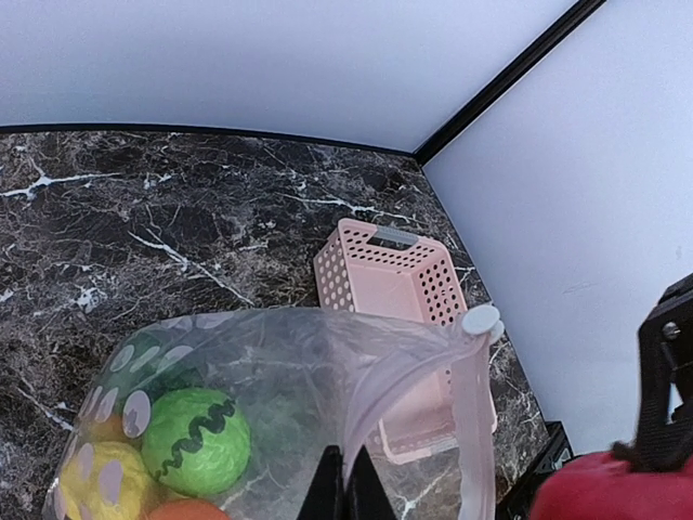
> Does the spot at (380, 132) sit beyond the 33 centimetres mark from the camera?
Yep.
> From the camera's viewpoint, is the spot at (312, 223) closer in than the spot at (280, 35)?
Nope.
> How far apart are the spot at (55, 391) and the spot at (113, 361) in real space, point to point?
The direct distance between the spot at (55, 391) and the spot at (113, 361) works out to 6.8 centimetres.
